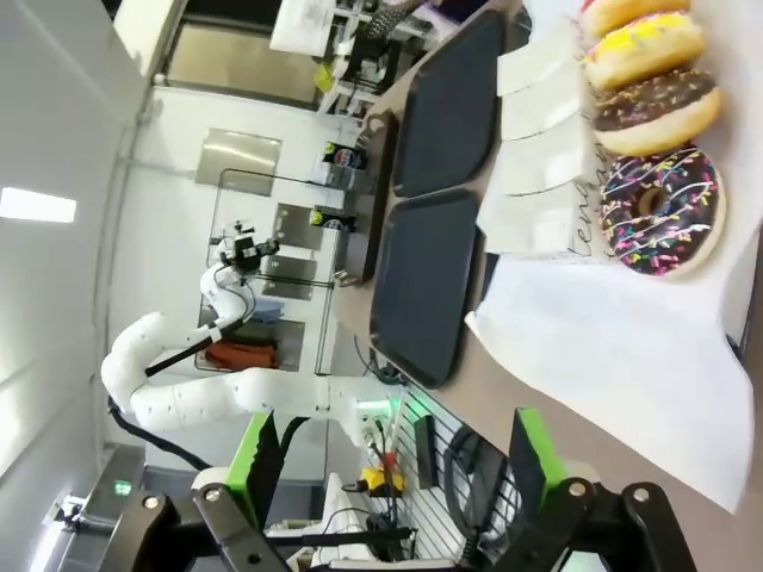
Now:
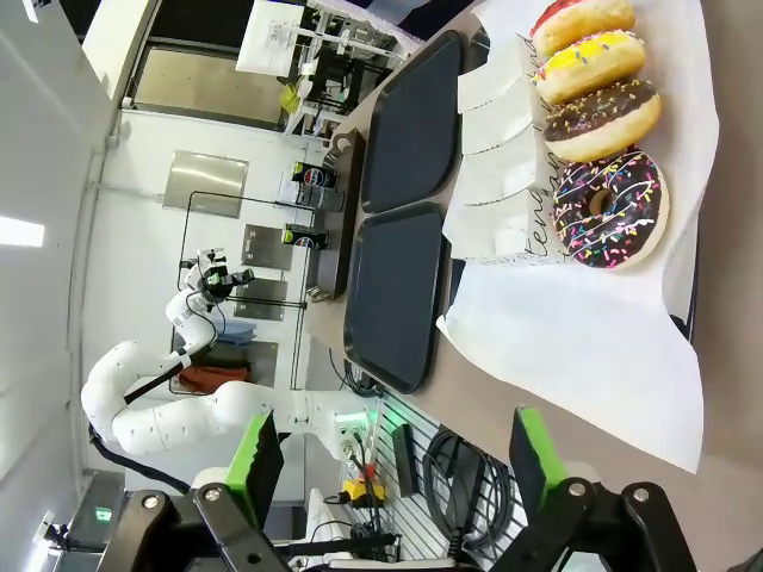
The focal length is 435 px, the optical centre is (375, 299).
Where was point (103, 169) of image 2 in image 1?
[134, 145]
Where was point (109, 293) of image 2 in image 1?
[137, 268]
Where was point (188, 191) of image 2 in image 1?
[221, 168]
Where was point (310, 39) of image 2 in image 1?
[346, 20]
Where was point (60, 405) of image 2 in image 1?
[84, 379]
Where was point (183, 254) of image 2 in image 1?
[213, 231]
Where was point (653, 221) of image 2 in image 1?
[709, 227]
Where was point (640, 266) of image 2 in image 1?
[692, 276]
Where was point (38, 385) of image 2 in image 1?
[63, 358]
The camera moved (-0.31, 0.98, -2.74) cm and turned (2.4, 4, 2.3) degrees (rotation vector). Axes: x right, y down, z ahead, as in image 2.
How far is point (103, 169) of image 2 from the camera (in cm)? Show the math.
Same point in image 1: (134, 145)
Lens distortion: too large to triangulate
Estimated depth ≈ 304.5 cm
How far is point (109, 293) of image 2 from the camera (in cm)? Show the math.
Same point in image 1: (137, 268)
Lens distortion: too large to triangulate
Estimated depth ≈ 317.3 cm
